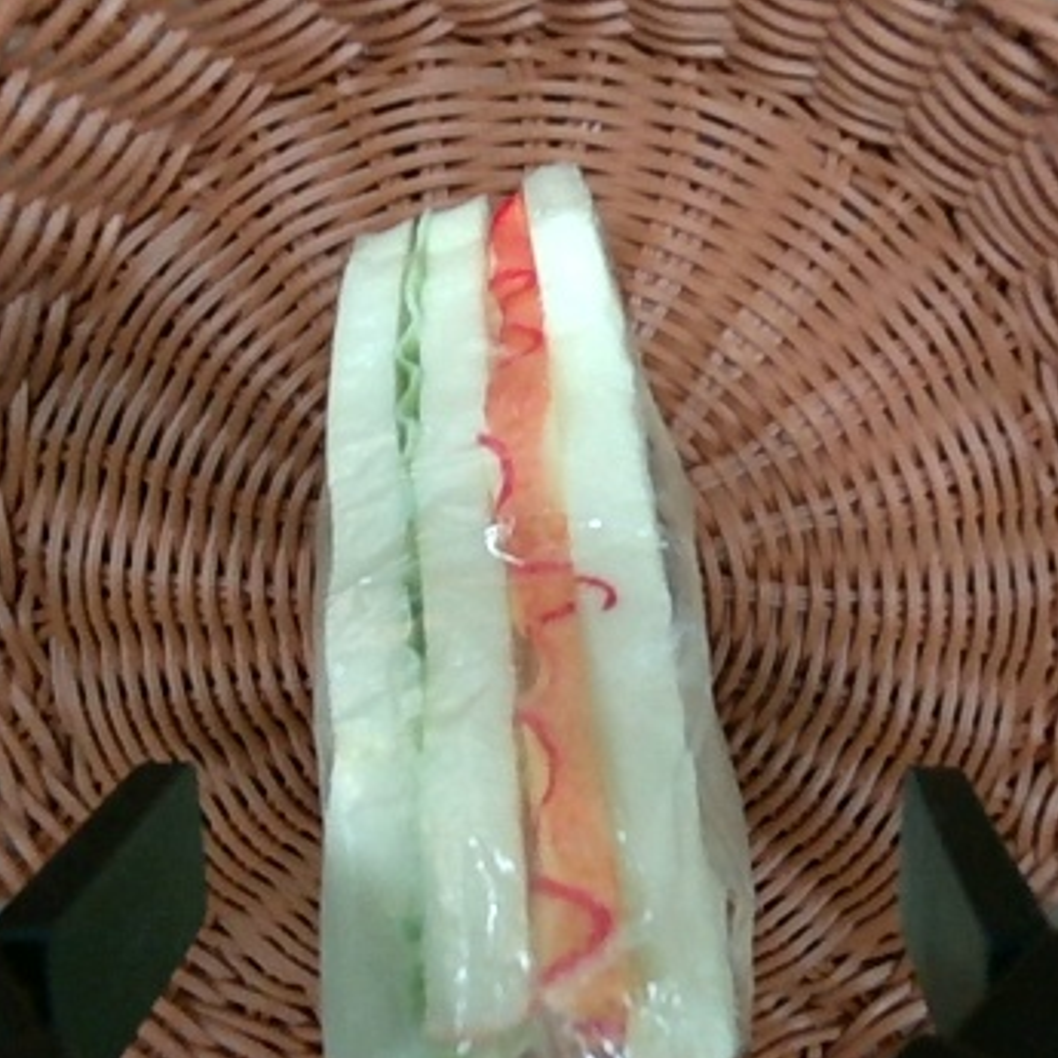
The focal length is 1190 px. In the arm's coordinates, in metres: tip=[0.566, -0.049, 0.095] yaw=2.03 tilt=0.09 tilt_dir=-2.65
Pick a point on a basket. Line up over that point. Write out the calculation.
Basket: at (1041, 363)
Where the gripper would land: (560, 786)
Offset right in the image ~ 0.093 m
Offset up in the image ~ 0.053 m
Image right, in the arm's axes = (cos(yaw), sin(yaw)) = (cos(2.03), sin(2.03)) = (-0.443, 0.896)
Image up, in the arm's axes = (-sin(yaw), cos(yaw)) = (-0.896, -0.443)
Move = offset right * image right + offset up * image up = 0.093 * (-0.443, 0.896) + 0.053 * (-0.896, -0.443) = (-0.089, 0.060) m
Target = tip + move = (0.566, -0.049) + (-0.089, 0.060) = (0.477, 0.011) m
Length of the move = sqrt((-0.089)**2 + 0.060**2) = 0.107 m
Lined up already (within 0.02 m)? 0.107 >= 0.02, so no
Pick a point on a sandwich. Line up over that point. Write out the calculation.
Sandwich: at (525, 667)
Where the gripper would land: (560, 786)
Offset right in the image ~ -0.004 m
Offset up in the image ~ 0.017 m
Image right, in the arm's axes = (cos(yaw), sin(yaw)) = (cos(2.03), sin(2.03)) = (-0.443, 0.896)
Image up, in the arm's axes = (-sin(yaw), cos(yaw)) = (-0.896, -0.443)
Move = offset right * image right + offset up * image up = -0.004 * (-0.443, 0.896) + 0.017 * (-0.896, -0.443) = (-0.013, -0.011) m
Target = tip + move = (0.566, -0.049) + (-0.013, -0.011) = (0.553, -0.060) m
Length of the move = sqrt((-0.013)**2 + (-0.011)**2) = 0.017 m
Lined up already (within 0.02 m)? 0.017 < 0.02, so yes
